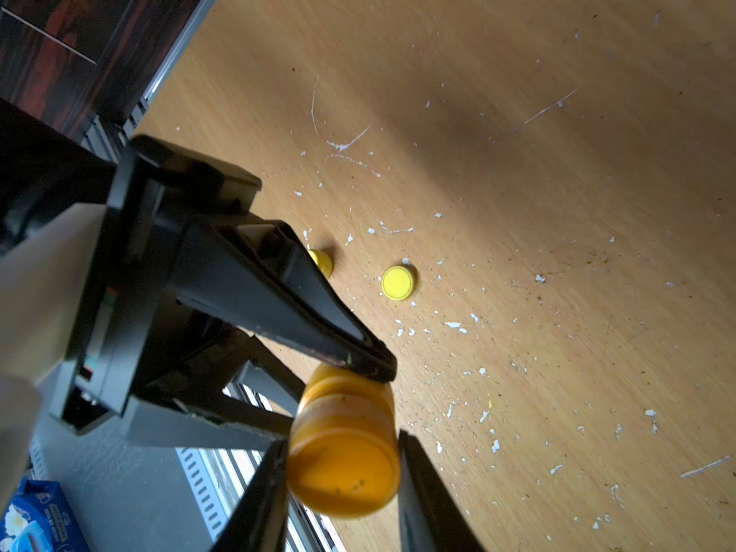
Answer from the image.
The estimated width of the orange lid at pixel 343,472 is 3 centimetres.
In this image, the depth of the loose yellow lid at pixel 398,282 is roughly 31 centimetres.
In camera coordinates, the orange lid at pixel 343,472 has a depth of 8 centimetres.
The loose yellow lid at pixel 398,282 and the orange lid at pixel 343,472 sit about 24 centimetres from each other.
